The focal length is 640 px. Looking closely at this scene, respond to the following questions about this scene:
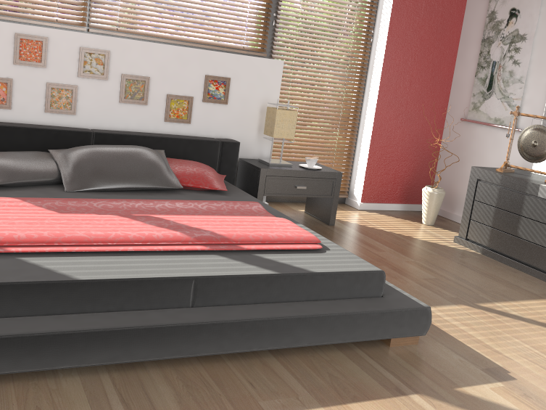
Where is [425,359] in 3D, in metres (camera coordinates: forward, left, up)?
(2.80, -0.66, -0.67)

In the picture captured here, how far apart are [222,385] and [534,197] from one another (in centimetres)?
292

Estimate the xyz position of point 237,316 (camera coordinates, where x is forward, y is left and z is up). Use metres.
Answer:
(2.50, 0.14, -0.43)

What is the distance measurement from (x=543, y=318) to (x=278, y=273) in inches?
67.3

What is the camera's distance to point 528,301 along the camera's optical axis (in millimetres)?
3790

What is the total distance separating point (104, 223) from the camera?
2901 mm

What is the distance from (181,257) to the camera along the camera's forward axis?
2.73m

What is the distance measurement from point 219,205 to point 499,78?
3.00 meters

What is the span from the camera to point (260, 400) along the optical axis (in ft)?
7.46

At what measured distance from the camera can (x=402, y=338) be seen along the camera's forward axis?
290 cm

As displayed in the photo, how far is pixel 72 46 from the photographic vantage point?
426 centimetres

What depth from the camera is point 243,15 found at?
5.02m

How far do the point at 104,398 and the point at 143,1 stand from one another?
3368 millimetres

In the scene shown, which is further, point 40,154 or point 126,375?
point 40,154

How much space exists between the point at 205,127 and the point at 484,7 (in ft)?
8.84

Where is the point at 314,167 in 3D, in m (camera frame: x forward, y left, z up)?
(4.97, -0.32, 0.29)

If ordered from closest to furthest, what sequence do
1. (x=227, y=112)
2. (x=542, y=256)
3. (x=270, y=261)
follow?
(x=270, y=261), (x=542, y=256), (x=227, y=112)

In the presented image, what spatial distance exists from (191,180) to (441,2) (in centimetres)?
300

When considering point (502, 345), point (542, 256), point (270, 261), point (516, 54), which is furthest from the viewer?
point (516, 54)

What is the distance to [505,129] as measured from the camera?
532cm

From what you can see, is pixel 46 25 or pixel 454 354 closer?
pixel 454 354

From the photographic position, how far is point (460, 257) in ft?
15.0

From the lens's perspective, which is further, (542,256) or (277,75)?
(277,75)
